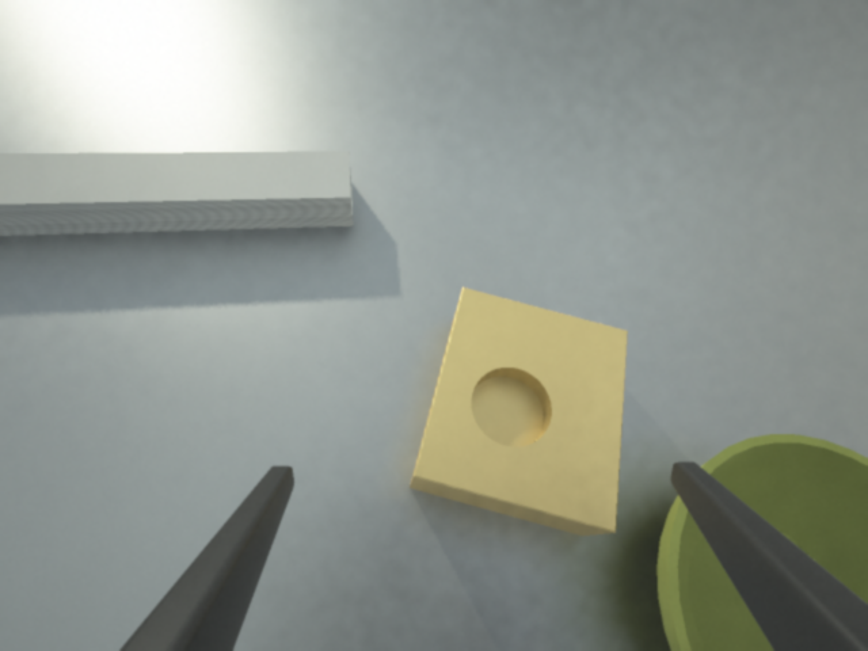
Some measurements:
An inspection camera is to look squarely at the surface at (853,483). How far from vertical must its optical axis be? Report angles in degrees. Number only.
68
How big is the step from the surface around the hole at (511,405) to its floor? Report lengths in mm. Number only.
10
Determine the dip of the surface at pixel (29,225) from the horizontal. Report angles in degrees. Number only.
90
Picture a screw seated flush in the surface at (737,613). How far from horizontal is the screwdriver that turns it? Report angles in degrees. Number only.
90
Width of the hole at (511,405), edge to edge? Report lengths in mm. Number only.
29
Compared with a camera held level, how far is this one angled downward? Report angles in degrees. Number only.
63
